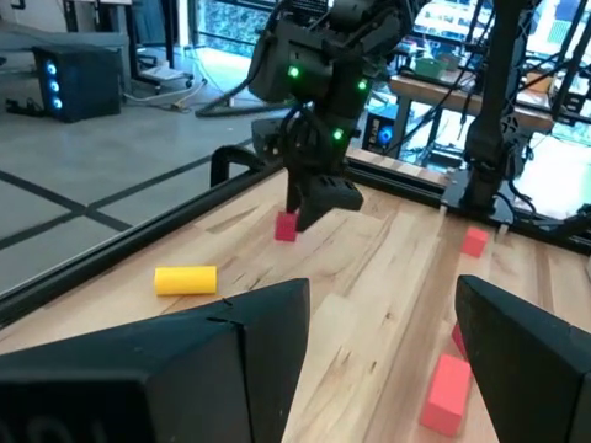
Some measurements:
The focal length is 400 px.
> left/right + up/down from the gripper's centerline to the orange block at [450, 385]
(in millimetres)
right by 81 millimetres, then down by 199 millimetres
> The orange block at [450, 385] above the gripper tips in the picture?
no
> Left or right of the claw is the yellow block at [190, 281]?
left
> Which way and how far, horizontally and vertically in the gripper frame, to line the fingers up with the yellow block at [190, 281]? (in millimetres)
left by 176 millimetres, then down by 144 millimetres
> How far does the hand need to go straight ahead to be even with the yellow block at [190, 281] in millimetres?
approx. 278 millimetres
